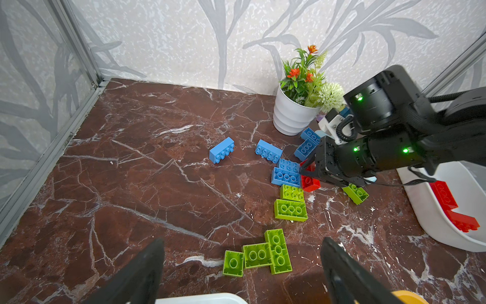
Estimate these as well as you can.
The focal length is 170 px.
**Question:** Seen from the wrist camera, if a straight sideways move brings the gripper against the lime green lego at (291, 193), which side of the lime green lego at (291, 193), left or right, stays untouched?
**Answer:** right

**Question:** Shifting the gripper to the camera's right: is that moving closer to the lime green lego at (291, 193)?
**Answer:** yes

